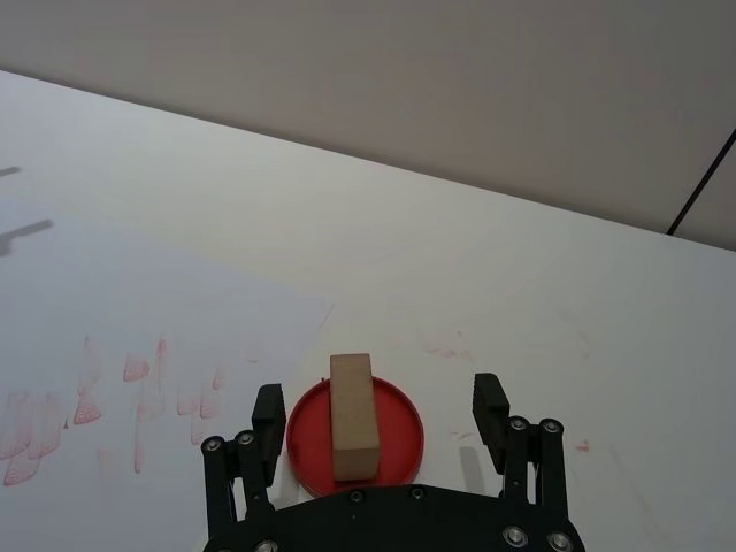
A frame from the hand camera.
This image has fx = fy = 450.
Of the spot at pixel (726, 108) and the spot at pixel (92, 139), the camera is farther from the spot at pixel (92, 139).
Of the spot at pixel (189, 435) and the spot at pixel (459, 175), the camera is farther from the spot at pixel (459, 175).
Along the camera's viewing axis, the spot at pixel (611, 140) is 33.7 centimeters out.
